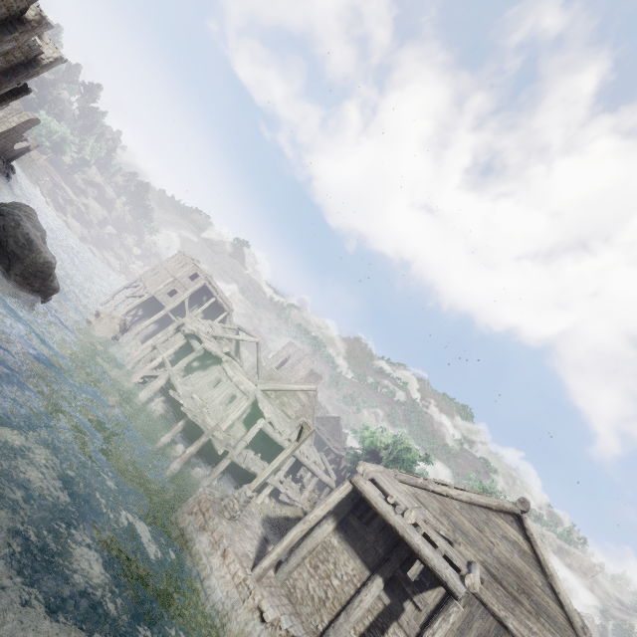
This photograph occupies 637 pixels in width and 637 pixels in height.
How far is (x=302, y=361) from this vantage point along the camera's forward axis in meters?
40.7

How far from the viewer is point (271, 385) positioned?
2108 centimetres

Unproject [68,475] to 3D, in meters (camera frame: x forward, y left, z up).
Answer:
(9.80, 7.71, -4.83)

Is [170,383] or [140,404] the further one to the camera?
[170,383]

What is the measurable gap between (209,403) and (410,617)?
1507cm

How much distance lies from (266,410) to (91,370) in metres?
9.95

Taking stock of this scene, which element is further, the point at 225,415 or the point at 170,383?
the point at 170,383

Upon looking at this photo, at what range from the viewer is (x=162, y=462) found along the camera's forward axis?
51.6 ft

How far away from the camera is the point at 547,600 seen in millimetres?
10234

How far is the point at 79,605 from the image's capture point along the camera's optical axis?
6.93m

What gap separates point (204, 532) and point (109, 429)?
21.1ft

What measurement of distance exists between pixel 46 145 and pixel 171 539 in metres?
96.7

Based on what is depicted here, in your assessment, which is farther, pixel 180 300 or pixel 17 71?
pixel 180 300

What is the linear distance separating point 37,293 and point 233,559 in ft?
56.0

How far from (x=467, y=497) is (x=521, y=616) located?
346 cm

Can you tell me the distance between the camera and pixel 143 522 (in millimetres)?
11023

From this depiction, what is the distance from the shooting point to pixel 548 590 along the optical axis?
10.3 metres

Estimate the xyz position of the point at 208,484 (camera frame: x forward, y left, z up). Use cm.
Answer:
(1689, 583, -879)

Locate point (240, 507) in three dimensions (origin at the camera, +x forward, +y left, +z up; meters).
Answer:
(12.85, 3.15, -7.61)

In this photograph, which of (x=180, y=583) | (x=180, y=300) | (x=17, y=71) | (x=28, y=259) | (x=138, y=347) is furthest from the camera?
(x=180, y=300)

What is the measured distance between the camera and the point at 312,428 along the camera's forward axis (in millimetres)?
14047

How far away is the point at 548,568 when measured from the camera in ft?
34.4

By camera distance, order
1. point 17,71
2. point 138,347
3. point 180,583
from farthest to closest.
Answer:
point 138,347, point 17,71, point 180,583
